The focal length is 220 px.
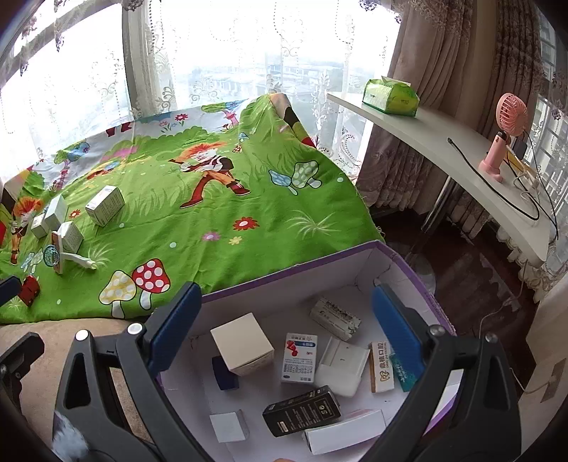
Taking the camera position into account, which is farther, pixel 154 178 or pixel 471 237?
pixel 471 237

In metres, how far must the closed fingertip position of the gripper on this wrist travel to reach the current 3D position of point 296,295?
0.176

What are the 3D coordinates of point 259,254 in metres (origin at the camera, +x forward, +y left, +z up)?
(0.261, 0.034, -0.041)

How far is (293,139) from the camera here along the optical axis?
0.379 m

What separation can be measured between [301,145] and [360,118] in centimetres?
67.9

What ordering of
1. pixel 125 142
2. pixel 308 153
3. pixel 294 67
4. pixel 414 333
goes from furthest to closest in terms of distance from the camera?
pixel 294 67 > pixel 125 142 > pixel 308 153 > pixel 414 333

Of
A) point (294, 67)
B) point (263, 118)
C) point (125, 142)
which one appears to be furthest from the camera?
point (294, 67)

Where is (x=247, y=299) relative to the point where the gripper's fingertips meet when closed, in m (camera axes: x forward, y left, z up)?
(0.114, 0.049, -0.057)

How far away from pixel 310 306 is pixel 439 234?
1.343 m

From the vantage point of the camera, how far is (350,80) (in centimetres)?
63.9

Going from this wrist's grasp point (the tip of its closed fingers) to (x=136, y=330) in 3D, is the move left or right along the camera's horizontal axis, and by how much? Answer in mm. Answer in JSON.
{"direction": "left", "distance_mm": 60}

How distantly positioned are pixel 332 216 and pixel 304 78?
55.3 cm

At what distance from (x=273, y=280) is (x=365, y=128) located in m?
0.889

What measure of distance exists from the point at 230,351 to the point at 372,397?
0.213 m

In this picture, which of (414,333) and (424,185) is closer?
(414,333)

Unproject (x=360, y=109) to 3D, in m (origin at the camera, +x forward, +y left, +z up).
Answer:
(0.463, -0.177, 0.269)

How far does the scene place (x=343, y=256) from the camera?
26.5cm

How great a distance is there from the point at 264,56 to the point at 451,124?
67.9 centimetres

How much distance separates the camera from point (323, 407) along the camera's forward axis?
0.566 feet

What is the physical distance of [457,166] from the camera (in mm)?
295

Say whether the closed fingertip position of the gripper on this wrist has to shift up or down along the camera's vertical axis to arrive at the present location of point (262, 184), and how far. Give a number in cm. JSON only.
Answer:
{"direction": "up", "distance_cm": 9.5}

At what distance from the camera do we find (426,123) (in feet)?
1.545

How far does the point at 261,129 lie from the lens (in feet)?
1.503

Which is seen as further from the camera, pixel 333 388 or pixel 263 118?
pixel 263 118

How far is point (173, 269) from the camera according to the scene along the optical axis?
0.789ft

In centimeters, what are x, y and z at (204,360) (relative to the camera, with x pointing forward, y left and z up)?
(24.4, 11.6, -19.5)

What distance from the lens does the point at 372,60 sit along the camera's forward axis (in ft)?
2.004
